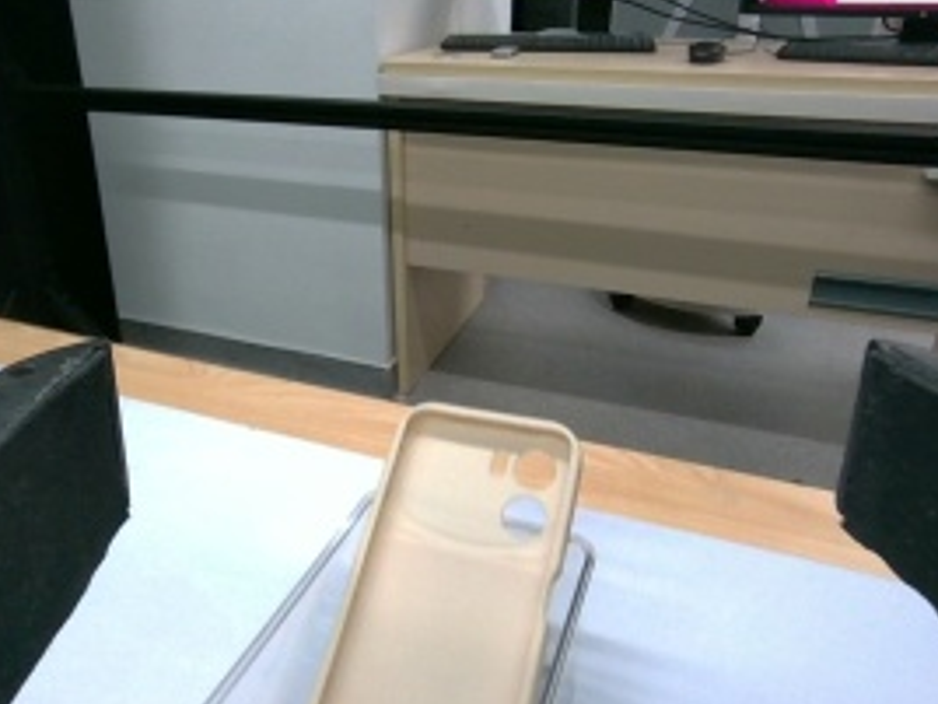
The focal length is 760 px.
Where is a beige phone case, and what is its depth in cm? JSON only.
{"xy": [435, 653], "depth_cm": 28.6}
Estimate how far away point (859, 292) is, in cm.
129.4
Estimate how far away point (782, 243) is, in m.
1.31
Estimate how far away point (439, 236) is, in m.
1.58
